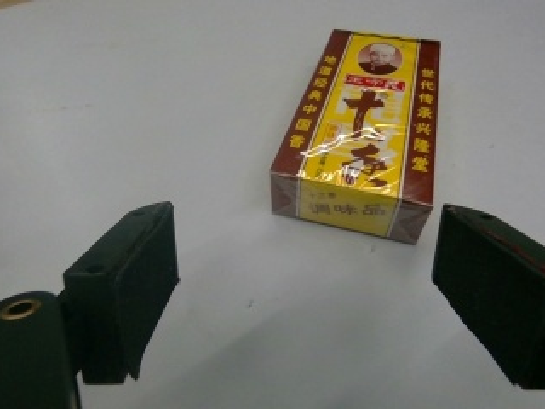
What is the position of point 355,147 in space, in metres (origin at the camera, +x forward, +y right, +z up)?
(0.143, 0.032, 0.022)

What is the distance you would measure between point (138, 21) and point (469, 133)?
0.789 feet

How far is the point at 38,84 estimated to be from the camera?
0.731 ft

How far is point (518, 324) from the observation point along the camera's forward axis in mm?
70

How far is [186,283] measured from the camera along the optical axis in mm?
135

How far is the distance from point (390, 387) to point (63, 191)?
0.505ft

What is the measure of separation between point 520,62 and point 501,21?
0.178 feet

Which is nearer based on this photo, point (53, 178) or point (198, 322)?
point (198, 322)

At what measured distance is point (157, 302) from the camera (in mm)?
84

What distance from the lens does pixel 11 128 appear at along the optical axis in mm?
196

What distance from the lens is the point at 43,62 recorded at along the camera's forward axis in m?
0.240

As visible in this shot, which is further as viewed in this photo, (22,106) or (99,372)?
(22,106)

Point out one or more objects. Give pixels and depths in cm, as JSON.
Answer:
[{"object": "box", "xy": [356, 135], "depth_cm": 14.8}]

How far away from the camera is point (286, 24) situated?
0.264 m

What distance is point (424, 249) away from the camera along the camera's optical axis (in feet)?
0.465

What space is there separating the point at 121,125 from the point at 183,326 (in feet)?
0.394

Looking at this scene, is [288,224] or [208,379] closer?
[208,379]

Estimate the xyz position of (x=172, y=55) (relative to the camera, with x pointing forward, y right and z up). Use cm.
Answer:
(24.0, -6.5, 9.7)
